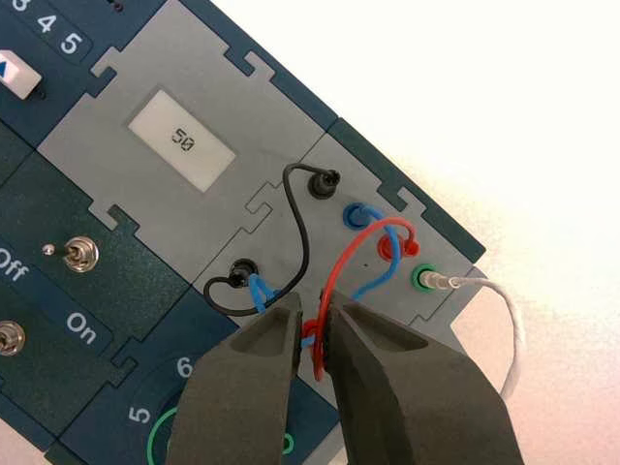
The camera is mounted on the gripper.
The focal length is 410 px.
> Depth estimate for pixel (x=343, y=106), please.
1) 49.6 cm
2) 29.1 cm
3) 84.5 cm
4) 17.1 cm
2
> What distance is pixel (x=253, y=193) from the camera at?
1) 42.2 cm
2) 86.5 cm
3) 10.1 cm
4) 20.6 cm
4
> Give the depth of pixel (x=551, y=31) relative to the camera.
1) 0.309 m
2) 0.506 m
1
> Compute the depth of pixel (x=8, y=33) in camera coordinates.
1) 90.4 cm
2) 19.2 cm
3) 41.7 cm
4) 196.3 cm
2
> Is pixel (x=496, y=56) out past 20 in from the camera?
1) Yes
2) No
2
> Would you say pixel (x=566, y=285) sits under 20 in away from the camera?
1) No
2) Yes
2
